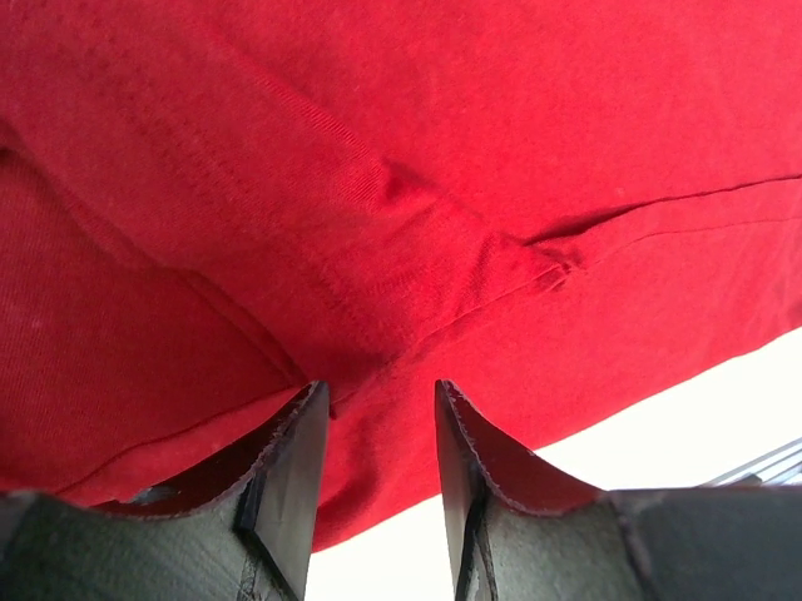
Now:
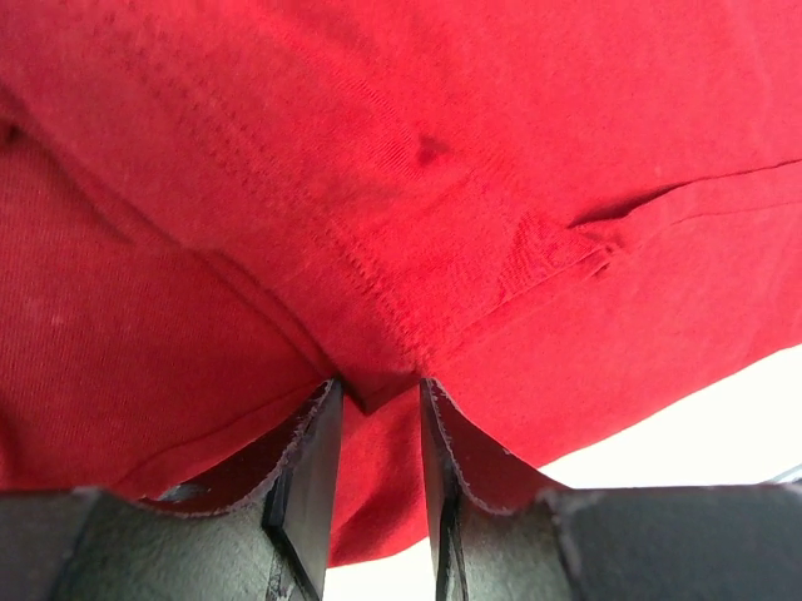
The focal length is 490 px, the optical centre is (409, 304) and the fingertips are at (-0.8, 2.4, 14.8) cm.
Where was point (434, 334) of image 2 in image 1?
[396, 343]
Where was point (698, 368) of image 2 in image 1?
[655, 374]
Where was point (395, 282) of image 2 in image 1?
[361, 297]
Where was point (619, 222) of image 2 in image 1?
[579, 239]
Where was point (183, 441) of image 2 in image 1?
[152, 439]
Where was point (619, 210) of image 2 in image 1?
[581, 228]
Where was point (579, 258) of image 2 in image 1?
[540, 273]
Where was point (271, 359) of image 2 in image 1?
[242, 367]
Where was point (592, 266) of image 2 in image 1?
[552, 280]
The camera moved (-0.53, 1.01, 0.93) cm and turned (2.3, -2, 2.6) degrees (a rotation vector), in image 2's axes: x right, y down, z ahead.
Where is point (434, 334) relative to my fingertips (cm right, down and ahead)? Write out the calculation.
In image 1: (396, 343)
Lens distortion: small
Without the rotation = (396, 343) rotated by (-2.3, 2, -2.6) degrees = (415, 363)
Parallax in y = 363 − 334 = 29 px
Pixels from centre = 363 − 304 = 59 px
Depth = (focal length × move down − pixels from centre × move ahead) / parallax = (490 × 1.01 − 59 × 0.93) / 29 = (494.9 − 54.87) / 29 = 440.03 / 29 = 15.2 cm
Right of the camera = (x − centre x) × depth / focal length = (434 − 409) × 15.2 / 490 = 0.8 cm
Down from the camera = (y − centre y) × depth / focal length = (334 − 304) × 15.2 / 490 = 0.9 cm
Offset = (right, down, depth) − fingertips = (0.8, 0.9, 15.2) − (-0.8, 2.4, 14.8) = (1.6, -1.5, 0.4) cm
Between the fingers? maybe
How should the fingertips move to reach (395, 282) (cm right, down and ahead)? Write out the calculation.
In image 1: (361, 297)
Lens distortion: small
Without the rotation = (361, 297) rotated by (-2.3, 2, -2.6) degrees = (378, 318)
Parallax in y = 318 − 282 = 36 px
Pixels from centre = 318 − 304 = 14 px
Depth = (focal length × move down − pixels from centre × move ahead) / parallax = (490 × 1.01 − 14 × 0.93) / 36 = (494.9 − 13.02) / 36 = 481.88 / 36 = 13.4 cm
Right of the camera = (x − centre x) × depth / focal length = (395 − 409) × 13.4 / 490 = -0.4 cm
Down from the camera = (y − centre y) × depth / focal length = (282 − 304) × 13.4 / 490 = -0.6 cm
Offset = (right, down, depth) − fingertips = (-0.4, -0.6, 13.4) − (-0.8, 2.4, 14.8) = (0.4, -3.0, -1.4) cm
Between the fingers? no
